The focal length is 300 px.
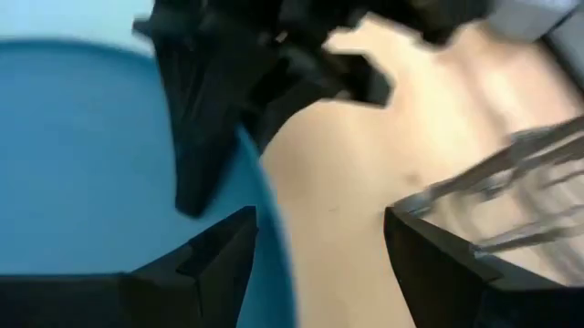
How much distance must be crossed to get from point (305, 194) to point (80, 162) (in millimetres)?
134

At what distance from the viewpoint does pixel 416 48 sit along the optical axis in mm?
344

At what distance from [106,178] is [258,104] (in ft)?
0.259

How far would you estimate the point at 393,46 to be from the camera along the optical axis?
33.3 centimetres

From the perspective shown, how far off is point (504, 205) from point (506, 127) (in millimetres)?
107

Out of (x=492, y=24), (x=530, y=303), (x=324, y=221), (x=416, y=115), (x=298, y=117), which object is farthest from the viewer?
(x=492, y=24)

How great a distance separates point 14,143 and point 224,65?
11.0cm

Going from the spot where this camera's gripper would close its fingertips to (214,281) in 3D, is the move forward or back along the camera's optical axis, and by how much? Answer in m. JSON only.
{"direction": "back", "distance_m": 0.044}

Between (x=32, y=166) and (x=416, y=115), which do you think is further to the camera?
(x=416, y=115)

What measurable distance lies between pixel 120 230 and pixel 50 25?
18.6 centimetres

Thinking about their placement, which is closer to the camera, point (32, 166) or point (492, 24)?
point (32, 166)

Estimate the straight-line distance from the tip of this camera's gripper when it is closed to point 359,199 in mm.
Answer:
123

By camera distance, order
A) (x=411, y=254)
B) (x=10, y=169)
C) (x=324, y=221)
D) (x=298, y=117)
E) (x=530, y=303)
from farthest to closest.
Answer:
(x=298, y=117)
(x=324, y=221)
(x=10, y=169)
(x=411, y=254)
(x=530, y=303)

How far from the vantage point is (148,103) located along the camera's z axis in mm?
141

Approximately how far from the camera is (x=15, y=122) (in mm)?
136

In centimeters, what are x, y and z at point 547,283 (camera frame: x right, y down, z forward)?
(5.1, 2.4, 5.9)

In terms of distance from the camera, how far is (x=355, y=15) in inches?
4.76

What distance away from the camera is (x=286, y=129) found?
23.6 cm

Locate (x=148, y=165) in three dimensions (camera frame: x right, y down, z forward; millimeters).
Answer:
(-67, 0, 137)

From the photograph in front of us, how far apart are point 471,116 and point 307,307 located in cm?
26.7

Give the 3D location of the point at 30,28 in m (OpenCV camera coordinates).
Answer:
(-0.187, -0.098, 0.209)

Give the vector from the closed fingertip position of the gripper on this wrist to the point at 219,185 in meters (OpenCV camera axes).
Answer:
(-0.044, -0.009, 0.027)

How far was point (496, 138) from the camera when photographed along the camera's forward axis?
31.1 cm

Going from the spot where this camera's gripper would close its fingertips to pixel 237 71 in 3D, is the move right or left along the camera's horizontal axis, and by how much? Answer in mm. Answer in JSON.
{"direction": "left", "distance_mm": 32}

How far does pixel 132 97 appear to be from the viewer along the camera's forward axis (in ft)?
0.464

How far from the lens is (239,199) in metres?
0.134
